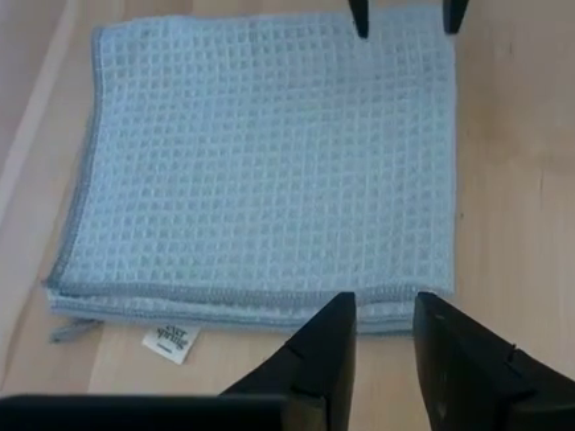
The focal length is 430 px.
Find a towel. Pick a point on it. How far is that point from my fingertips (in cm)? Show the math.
Where the fingertips would meet: at (387, 317), depth ≈ 11.0 cm
Towel: at (262, 202), depth ≈ 22.7 cm
Forward = object depth - fingertip depth = 22.7 - 11.0 = 11.7 cm
Right of the fingertips ≈ -5.5 cm
Down from the fingertips ≈ -4.0 cm
Straight-line distance = √(forward² + right² + down²) = √(11.7² + (-5.5)² + (-4.0)²) = 13.5 cm
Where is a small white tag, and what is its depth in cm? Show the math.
Position in the image: (168, 339)
Edges: (160, 355), (176, 326)
Size in pixels = √((176 - 160)² + (355 - 326)²) = 33 px
True size ≈ 1.6 cm
Distance from the camera = focal length · true size / size in pixels = 430 · 1.6 / 33 = 20.8 cm
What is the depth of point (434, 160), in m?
0.22
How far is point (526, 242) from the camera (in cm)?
20.4
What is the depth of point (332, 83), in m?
0.24
